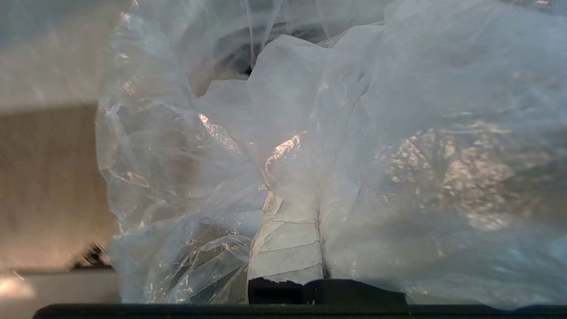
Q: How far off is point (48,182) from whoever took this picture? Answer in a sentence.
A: Looking through the camera, point (48,182) is about 73.2 centimeters away.
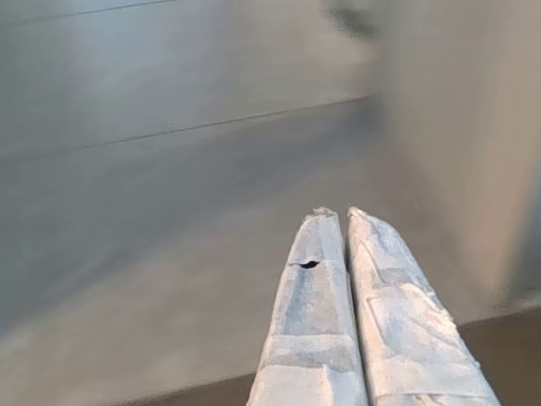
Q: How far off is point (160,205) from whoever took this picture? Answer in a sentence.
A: Looking through the camera, point (160,205) is about 116.6 centimeters away.
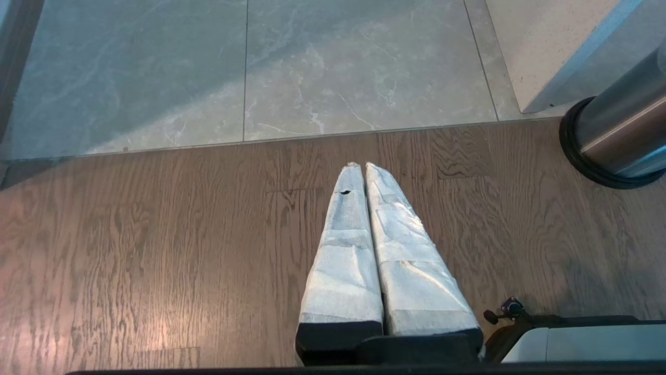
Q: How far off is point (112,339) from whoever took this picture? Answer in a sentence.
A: Looking through the camera, point (112,339) is about 65.6 centimeters away.
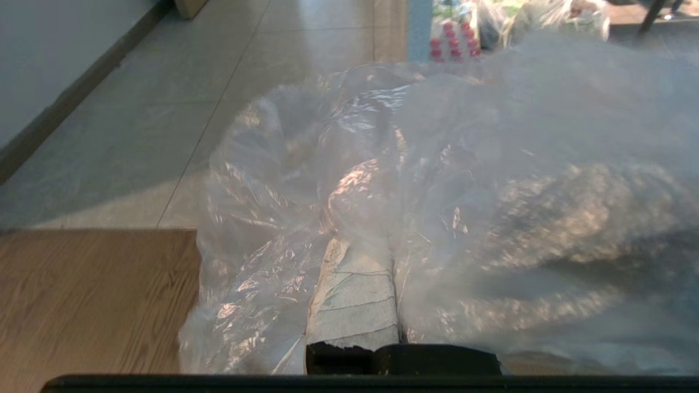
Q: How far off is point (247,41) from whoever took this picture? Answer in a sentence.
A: Looking through the camera, point (247,41) is about 174.2 centimeters away.
